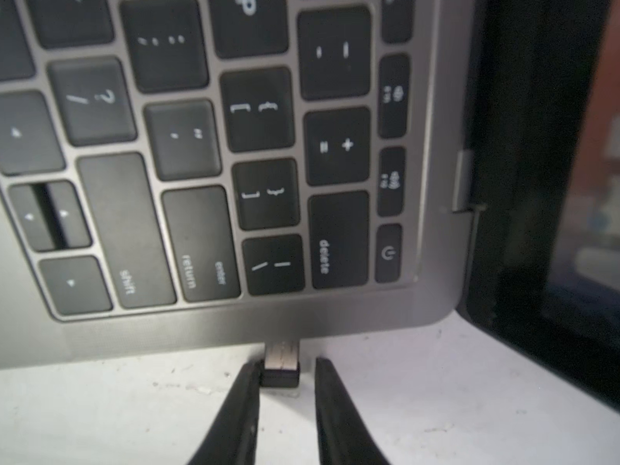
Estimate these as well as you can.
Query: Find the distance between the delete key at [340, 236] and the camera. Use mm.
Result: 76 mm
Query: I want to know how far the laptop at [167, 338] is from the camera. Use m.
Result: 0.082 m
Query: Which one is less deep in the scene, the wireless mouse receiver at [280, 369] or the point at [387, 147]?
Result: The point at [387, 147]
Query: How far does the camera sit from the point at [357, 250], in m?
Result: 0.079 m
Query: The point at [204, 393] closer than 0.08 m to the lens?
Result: Nope
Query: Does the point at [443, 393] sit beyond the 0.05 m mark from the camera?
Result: Yep
